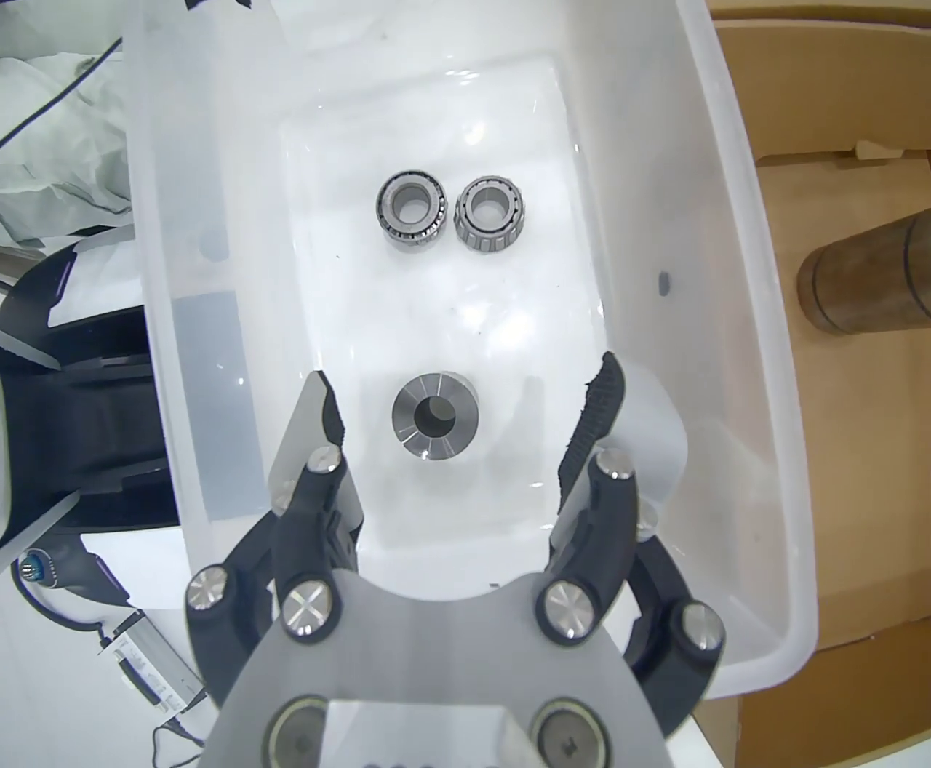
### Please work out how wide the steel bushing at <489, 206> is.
3.7 centimetres.

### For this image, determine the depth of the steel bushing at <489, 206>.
18.7 centimetres.

